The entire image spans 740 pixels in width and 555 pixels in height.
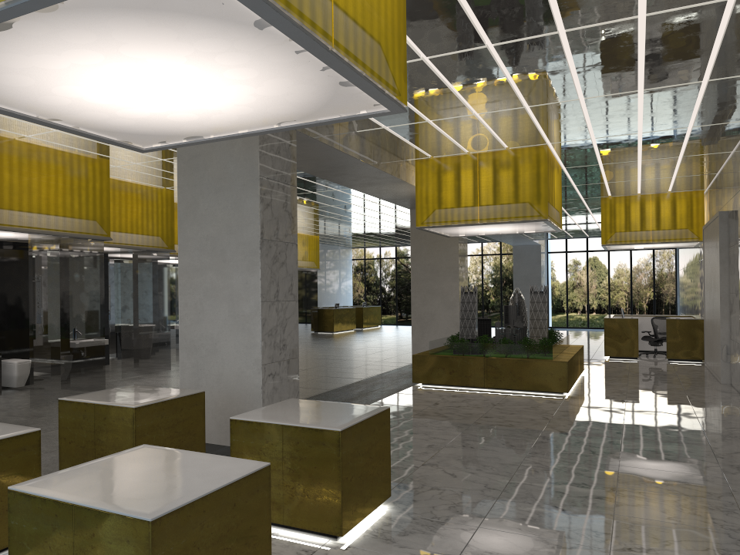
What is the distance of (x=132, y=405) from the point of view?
746 centimetres

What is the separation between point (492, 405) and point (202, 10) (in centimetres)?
1282

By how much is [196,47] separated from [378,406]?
4.92m

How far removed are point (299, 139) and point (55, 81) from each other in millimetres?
7848

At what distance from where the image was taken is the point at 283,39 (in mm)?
4294

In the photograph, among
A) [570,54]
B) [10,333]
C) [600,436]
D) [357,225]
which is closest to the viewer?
[570,54]

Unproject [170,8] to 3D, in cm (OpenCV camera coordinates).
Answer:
(-112, -155, 366)

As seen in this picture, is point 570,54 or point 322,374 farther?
point 322,374

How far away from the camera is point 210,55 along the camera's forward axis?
175 inches

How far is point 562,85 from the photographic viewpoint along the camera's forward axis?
39.3 ft

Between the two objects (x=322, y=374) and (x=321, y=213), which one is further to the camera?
(x=321, y=213)

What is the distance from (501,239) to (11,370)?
95.2ft

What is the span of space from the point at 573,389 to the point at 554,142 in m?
6.22

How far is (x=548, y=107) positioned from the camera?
13.3 meters

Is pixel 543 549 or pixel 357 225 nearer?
pixel 543 549

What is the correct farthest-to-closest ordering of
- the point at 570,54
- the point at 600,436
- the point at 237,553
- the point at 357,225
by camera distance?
the point at 357,225, the point at 600,436, the point at 570,54, the point at 237,553

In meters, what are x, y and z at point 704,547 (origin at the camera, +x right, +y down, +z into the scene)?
(3.15, 2.63, 7.22)

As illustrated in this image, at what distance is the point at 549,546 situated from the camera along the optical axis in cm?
695

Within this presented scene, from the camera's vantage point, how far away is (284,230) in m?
11.2

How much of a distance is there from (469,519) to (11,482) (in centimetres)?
485

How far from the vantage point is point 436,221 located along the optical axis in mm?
17526

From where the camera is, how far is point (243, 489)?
4755 millimetres

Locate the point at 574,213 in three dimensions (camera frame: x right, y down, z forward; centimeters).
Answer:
(879, -280, 3208)
